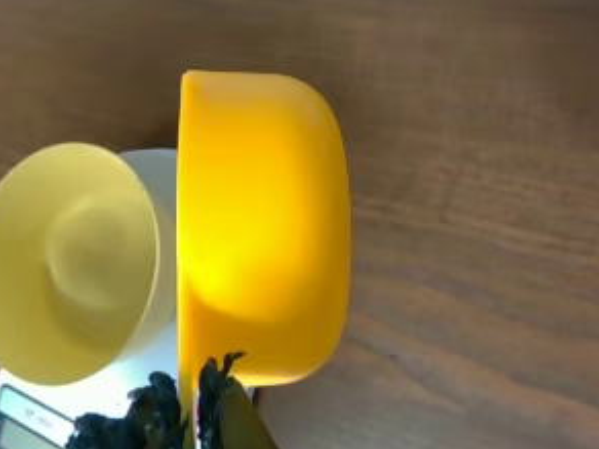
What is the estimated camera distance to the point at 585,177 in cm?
32.7

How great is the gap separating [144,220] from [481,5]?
203 millimetres

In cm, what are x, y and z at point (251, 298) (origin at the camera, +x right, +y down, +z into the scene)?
(-0.8, 1.1, 10.2)

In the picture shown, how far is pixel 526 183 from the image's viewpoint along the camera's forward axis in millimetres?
333

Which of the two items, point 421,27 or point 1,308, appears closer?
point 1,308

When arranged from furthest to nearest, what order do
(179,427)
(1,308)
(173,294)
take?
1. (1,308)
2. (173,294)
3. (179,427)

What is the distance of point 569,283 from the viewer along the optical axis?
321mm

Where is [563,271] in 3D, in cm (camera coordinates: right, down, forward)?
(11.4, 2.0, 32.2)

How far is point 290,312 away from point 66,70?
0.383m

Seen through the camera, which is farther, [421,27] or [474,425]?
[421,27]

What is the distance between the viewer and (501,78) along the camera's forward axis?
346mm

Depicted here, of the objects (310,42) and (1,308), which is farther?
(310,42)

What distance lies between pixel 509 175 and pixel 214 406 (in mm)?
278

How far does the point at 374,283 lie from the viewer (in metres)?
0.345

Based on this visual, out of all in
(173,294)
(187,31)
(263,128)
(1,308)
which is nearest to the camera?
(263,128)

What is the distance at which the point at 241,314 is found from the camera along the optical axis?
10.2 cm

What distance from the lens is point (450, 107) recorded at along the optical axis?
0.350 meters

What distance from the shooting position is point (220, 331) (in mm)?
102

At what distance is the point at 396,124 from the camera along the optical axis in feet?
1.170

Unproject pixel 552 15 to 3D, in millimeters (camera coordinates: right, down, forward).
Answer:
(120, -101, 344)

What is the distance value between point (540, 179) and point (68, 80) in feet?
0.959

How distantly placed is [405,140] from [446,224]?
1.89 inches

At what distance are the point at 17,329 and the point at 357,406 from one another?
0.577 ft
